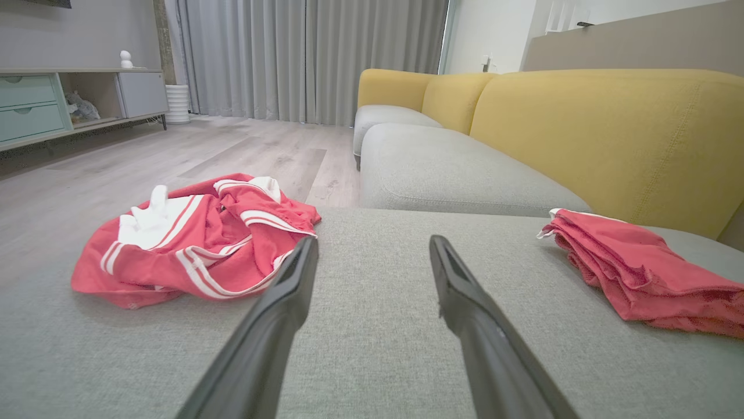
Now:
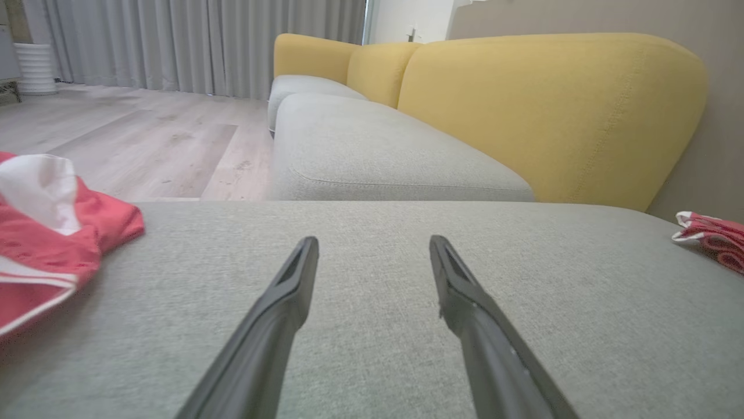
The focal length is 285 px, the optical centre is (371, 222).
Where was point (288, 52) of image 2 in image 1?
[371, 84]
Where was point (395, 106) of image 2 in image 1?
[467, 132]
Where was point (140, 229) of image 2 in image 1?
[319, 218]
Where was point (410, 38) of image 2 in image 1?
[485, 67]
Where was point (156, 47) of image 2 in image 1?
[264, 84]
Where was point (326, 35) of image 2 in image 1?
[405, 66]
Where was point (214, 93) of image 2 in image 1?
[306, 121]
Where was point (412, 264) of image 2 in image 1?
[470, 247]
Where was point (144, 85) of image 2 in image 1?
[252, 115]
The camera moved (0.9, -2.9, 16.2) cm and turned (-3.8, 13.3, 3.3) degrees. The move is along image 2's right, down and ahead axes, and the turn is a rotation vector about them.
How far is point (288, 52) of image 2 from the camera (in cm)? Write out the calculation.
Match in image 1: (371, 84)
Lens distortion: small
Corrected for the turn = (371, 84) rotated by (3.8, -13.3, -3.3) degrees = (293, 57)
Parallax in x = 293 − 288 = 5 px, too small to triangulate
Depth ≈ 234.7 cm
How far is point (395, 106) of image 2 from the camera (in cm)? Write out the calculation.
Match in image 1: (467, 132)
Lens distortion: small
Corrected for the turn = (467, 132) rotated by (3.8, -13.3, -3.3) degrees = (393, 112)
Parallax in y = 112 − 106 = 6 px, too small to triangulate
Depth ≈ 154.7 cm
